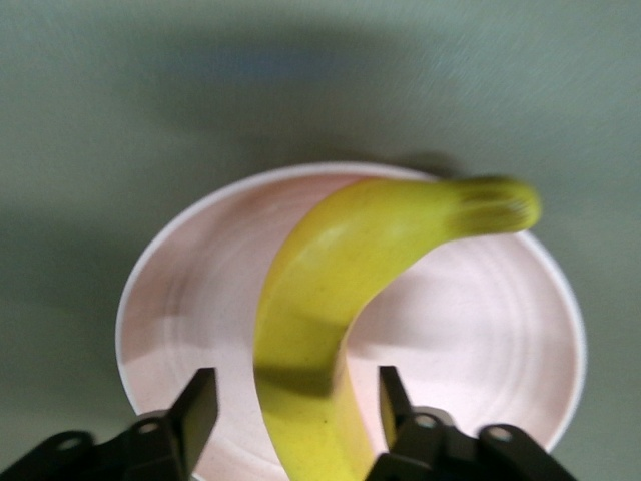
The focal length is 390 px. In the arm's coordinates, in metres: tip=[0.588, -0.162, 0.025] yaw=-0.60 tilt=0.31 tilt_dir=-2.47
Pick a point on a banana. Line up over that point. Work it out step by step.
Banana: at (341, 292)
Where the gripper would land: (297, 383)
Offset right in the picture ~ 0.018 m
Offset up in the picture ~ 0.056 m
Picture right, in the arm's axes = (cos(yaw), sin(yaw)) = (cos(-0.60), sin(-0.60)) = (0.825, -0.565)
Picture up, in the arm's axes = (-sin(yaw), cos(yaw)) = (0.565, 0.825)
Move = offset right * picture right + offset up * picture up = 0.018 * (0.825, -0.565) + 0.056 * (0.565, 0.825) = (0.046, 0.036) m
Target = tip + move = (0.588, -0.162) + (0.046, 0.036) = (0.634, -0.126) m
Length of the move = sqrt(0.046**2 + 0.036**2) = 0.058 m
Lined up to begin with (within 0.02 m)? 0.058 >= 0.02, so no
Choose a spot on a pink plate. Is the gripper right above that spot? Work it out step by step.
Pink plate: at (481, 330)
Where the gripper would land: (297, 383)
Offset right in the picture ~ 0.077 m
Offset up in the picture ~ 0.021 m
Picture right, in the arm's axes = (cos(yaw), sin(yaw)) = (cos(-0.60), sin(-0.60)) = (0.825, -0.565)
Picture up, in the arm's axes = (-sin(yaw), cos(yaw)) = (0.565, 0.825)
Move = offset right * picture right + offset up * picture up = 0.077 * (0.825, -0.565) + 0.021 * (0.565, 0.825) = (0.075, -0.026) m
Target = tip + move = (0.588, -0.162) + (0.075, -0.026) = (0.663, -0.188) m
Length of the move = sqrt(0.075**2 + (-0.026)**2) = 0.079 m
Lined up (within 0.02 m)? 0.079 >= 0.02, so no
